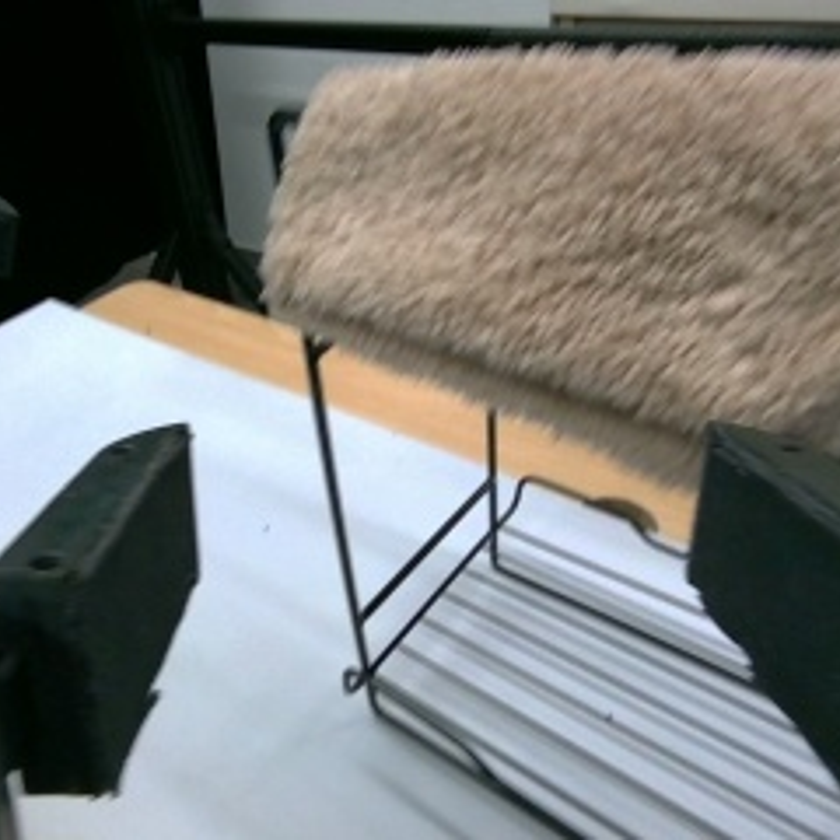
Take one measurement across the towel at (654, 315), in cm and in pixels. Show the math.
True span ≈ 7.2 cm
Endpoints: (654, 50), (654, 470)
Apparent span = 470 - 50 = 420 px
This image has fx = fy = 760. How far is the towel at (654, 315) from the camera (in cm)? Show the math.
Depth = focal length * true span / apparent span = 760 * 7.2 / 420 = 13.0 cm
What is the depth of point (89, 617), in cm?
6.7
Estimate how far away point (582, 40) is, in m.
1.015
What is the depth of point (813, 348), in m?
0.115
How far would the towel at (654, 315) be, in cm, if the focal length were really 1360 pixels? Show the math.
Depth = focal length * true span / apparent span = 1360 * 7.2 / 420 = 23.3 cm
